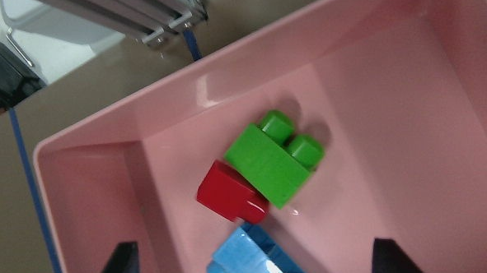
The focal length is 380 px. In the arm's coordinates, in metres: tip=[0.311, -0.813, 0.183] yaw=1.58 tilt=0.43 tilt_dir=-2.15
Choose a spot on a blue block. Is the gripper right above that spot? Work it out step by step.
Blue block: at (250, 261)
Where the gripper would land: (314, 201)
Error right in the picture ≈ -0.047 m
Error up in the picture ≈ -0.044 m
Picture right, in the arm's axes = (cos(yaw), sin(yaw)) = (cos(1.58), sin(1.58)) = (-0.009, 1.000)
Picture up, in the arm's axes = (-sin(yaw), cos(yaw)) = (-1.000, -0.009)
Move = error right · picture right + error up · picture up = -0.047 · (-0.009, 1.000) + (-0.044) · (-1.000, -0.009) = (0.044, -0.047) m
Target = tip + move = (0.311, -0.813) + (0.044, -0.047) = (0.355, -0.860) m
Distance to move = √(0.044² + (-0.047)²) = 0.064 m
Lined up (within 0.02 m)? 0.064 ≥ 0.02, so no
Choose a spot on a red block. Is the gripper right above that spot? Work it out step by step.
Red block: at (226, 192)
Where the gripper would land: (314, 201)
Error right in the picture ≈ -0.067 m
Error up in the picture ≈ 0.010 m
Picture right, in the arm's axes = (cos(yaw), sin(yaw)) = (cos(1.58), sin(1.58)) = (-0.009, 1.000)
Picture up, in the arm's axes = (-sin(yaw), cos(yaw)) = (-1.000, -0.009)
Move = error right · picture right + error up · picture up = -0.067 · (-0.009, 1.000) + 0.010 · (-1.000, -0.009) = (-0.009, -0.067) m
Target = tip + move = (0.311, -0.813) + (-0.009, -0.067) = (0.302, -0.880) m
Distance to move = √((-0.009)² + (-0.067)²) = 0.068 m
Lined up (within 0.02 m)? 0.068 ≥ 0.02, so no
